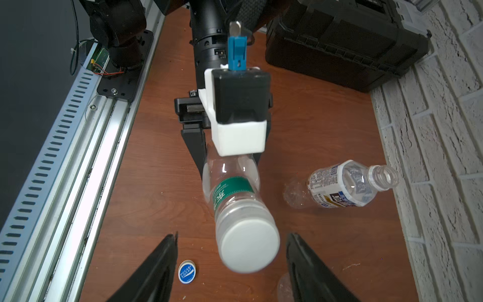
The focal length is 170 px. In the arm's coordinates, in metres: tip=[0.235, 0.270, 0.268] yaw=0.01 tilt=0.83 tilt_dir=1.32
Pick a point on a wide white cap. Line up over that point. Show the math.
Wide white cap: pixel (249, 246)
Going straight down, the gripper lands at: (232, 244)
Gap right in the picture ≈ 0.010 m
Gap up in the picture ≈ -0.002 m
Picture right, in the arm's axes = (cos(yaw), sin(yaw)) = (cos(0.01), sin(0.01)) = (1.000, 0.010)
Picture up, in the arm's axes = (-sin(yaw), cos(yaw)) = (-0.010, 1.000)
Move = gap right × picture right + gap up × picture up = 0.010 × (1.000, 0.010) + (-0.002) × (-0.010, 1.000) = (0.010, -0.002) m
New position = tip + move = (0.235, 0.270) + (0.010, -0.002) = (0.245, 0.268) m
Length of the move = √(0.010² + (-0.002)²) = 0.010 m
Lined up already (within 0.02 m)? 0.010 < 0.02, so yes
